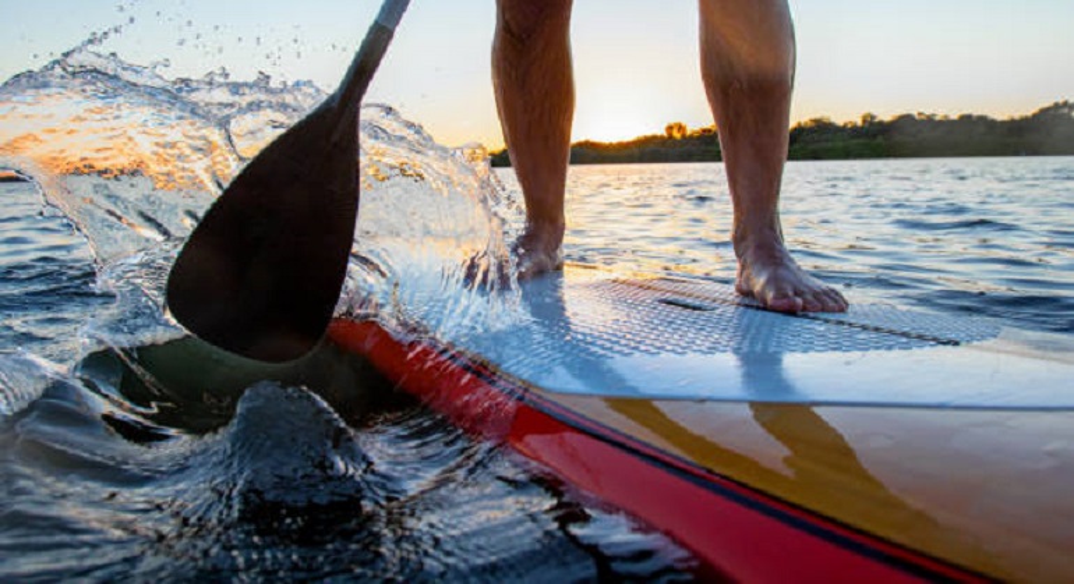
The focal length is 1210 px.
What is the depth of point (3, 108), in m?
2.082
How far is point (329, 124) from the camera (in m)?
1.822
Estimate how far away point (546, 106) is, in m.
2.627
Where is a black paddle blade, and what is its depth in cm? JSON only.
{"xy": [276, 244], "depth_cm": 182.0}
